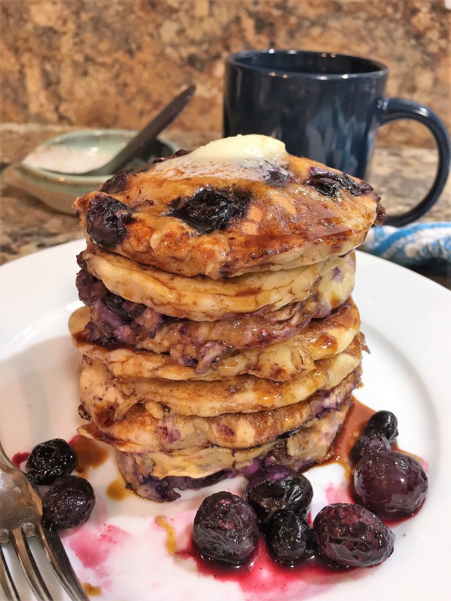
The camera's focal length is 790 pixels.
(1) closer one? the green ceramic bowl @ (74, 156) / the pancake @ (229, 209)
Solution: The pancake.
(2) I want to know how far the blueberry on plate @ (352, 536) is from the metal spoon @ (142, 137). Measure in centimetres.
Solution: About 20.2 centimeters.
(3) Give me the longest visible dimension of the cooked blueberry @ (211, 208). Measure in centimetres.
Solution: About 1.9 centimeters.
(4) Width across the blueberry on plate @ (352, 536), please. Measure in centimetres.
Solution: About 1.9 centimeters.
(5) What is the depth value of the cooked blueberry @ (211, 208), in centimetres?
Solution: About 18.1 centimeters.
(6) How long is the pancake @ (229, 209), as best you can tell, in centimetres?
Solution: About 7.0 centimeters.
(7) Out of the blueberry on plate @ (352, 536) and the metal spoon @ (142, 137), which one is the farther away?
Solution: The metal spoon.
